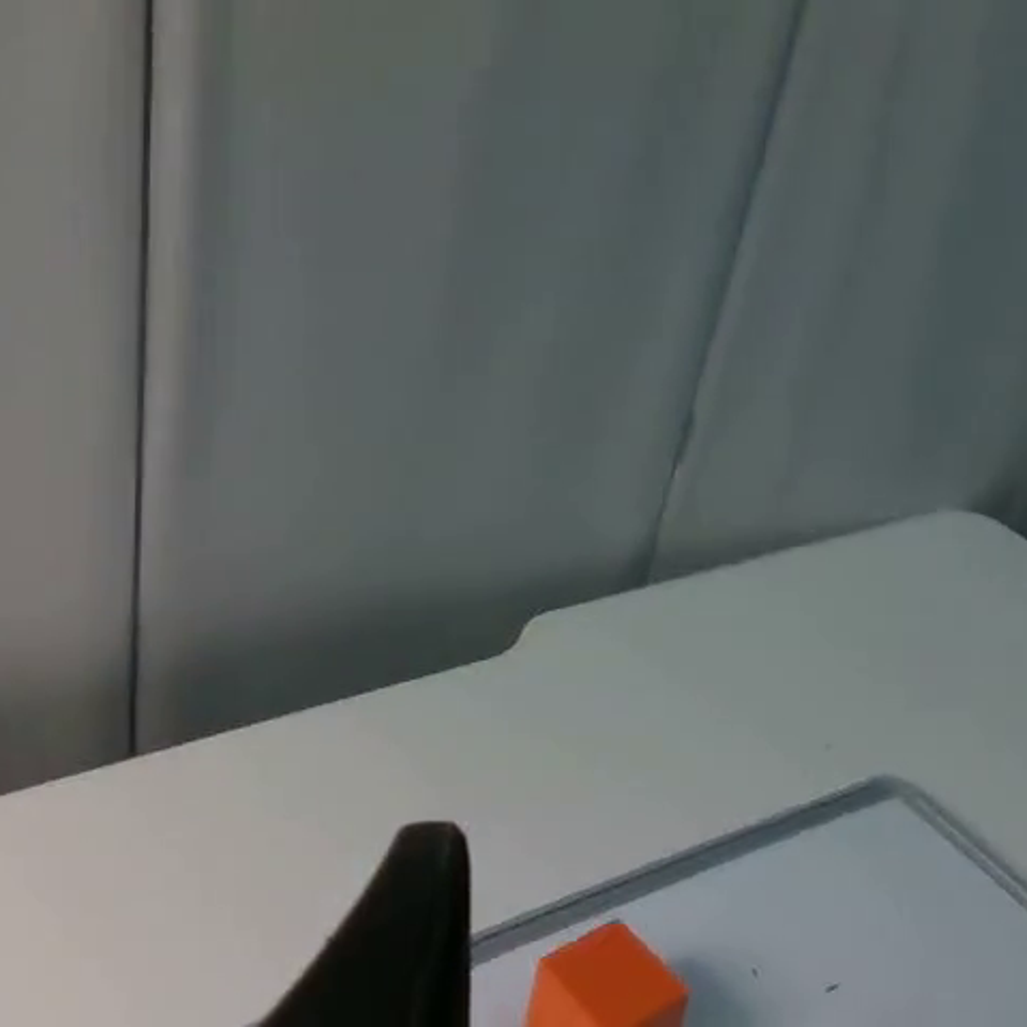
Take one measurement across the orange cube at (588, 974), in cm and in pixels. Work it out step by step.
Real size ≈ 6.1 cm
Endpoints: (537, 974), (674, 974)
Size in pixels = 674 - 537 = 137 px
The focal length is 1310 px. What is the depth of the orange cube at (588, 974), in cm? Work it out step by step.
Depth = focal length · real size / size in pixels = 1310 · 6.1 / 137 = 58.3 cm
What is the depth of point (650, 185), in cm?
78.8
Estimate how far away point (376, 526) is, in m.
0.819
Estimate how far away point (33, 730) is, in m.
0.764
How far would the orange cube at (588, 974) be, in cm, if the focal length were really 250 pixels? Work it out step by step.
Depth = focal length · real size / size in pixels = 250 · 6.1 / 137 = 11.1 cm
